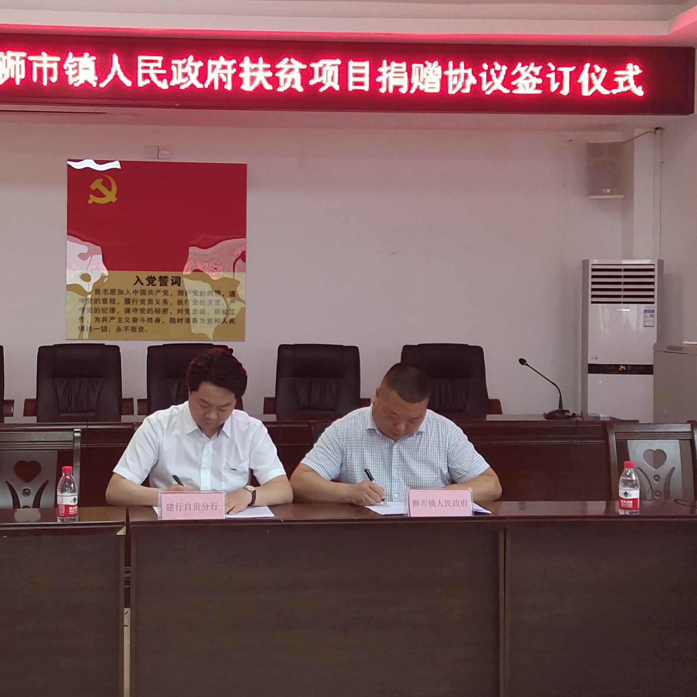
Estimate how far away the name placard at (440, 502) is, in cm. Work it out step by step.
Edge pixels: (407, 502), (473, 501)
Physical span ≈ 21.2 cm
Span in pixels = √((473 − 407)² + (502 − 501)²) = 66 px
Focal length ≈ 1250 px
Depth = focal length × physical span / span in pixels = 1250 × 21.2 / 66 = 401.5 cm
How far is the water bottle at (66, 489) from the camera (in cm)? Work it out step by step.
Edge pixels: (67, 465), (66, 520)
Physical span ≈ 17.9 cm
Span in pixels = √((67 − 66)² + (520 − 465)²) = 55 px
Depth = focal length × physical span / span in pixels = 1250 × 17.9 / 55 = 406.8 cm
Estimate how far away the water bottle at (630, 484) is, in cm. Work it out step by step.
Edge pixels: (629, 460), (629, 514)
Physical span ≈ 17.9 cm
Span in pixels = 514 − 460 = 54 px
Depth = focal length × physical span / span in pixels = 1250 × 17.9 / 54 = 414.4 cm
